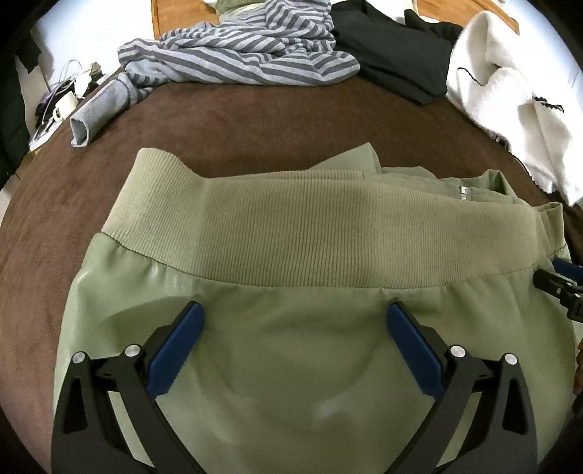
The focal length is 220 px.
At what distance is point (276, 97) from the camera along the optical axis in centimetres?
21.2

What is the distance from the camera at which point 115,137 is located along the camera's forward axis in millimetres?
172

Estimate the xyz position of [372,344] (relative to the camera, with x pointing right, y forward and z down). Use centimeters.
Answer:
(4.0, 10.1, 5.2)

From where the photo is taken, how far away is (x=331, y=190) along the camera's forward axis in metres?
0.117

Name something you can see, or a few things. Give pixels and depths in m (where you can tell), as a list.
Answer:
- white fluffy garment (510, 98)
- grey striped garment (237, 47)
- brown bed cover (237, 120): 0.187 m
- black garment (394, 55)
- ribbed hem band (292, 237)
- light green jacket (292, 346): 0.099 m

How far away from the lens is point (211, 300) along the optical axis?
0.106 metres

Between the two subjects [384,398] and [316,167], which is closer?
[384,398]

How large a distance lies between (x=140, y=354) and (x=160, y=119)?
0.760 feet

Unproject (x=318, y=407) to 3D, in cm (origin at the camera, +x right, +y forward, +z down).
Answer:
(1.2, 8.6, 8.0)

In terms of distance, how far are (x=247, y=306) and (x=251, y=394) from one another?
0.045 metres

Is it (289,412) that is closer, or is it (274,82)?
(289,412)

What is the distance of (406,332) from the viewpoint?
8.5cm

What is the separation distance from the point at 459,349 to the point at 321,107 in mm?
239

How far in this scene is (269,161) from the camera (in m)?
0.165

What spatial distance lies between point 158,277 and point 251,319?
5.7 cm

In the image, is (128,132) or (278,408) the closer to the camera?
(278,408)

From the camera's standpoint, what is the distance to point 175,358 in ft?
0.238

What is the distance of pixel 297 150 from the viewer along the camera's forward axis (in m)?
0.173
